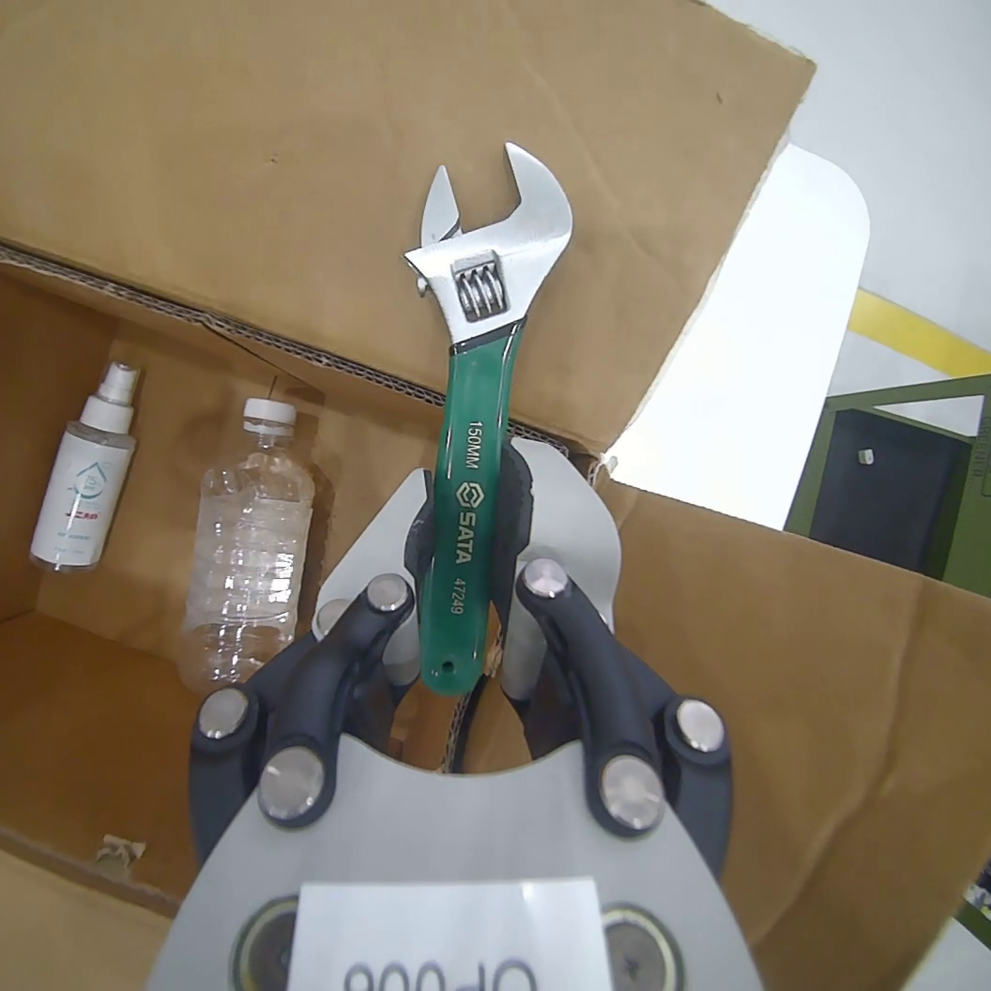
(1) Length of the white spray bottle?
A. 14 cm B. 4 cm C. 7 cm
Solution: A
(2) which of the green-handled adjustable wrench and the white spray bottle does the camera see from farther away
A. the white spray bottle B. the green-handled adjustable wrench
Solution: A
